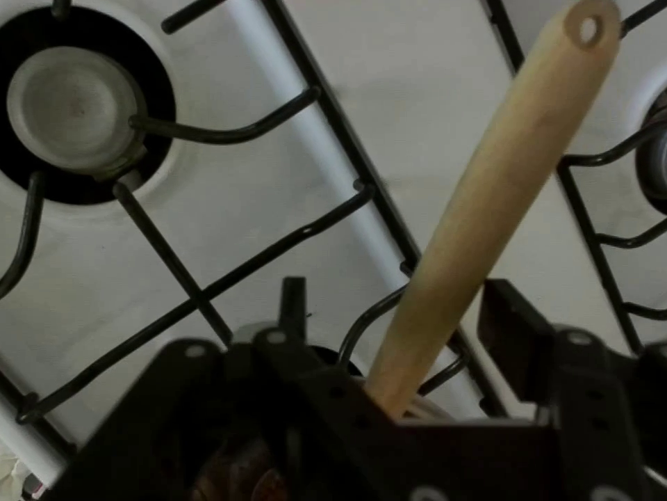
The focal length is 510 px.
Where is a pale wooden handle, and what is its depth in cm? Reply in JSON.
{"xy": [542, 110], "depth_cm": 12.6}
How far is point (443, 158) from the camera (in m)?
0.291
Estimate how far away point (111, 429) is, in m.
0.091
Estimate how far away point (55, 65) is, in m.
0.250
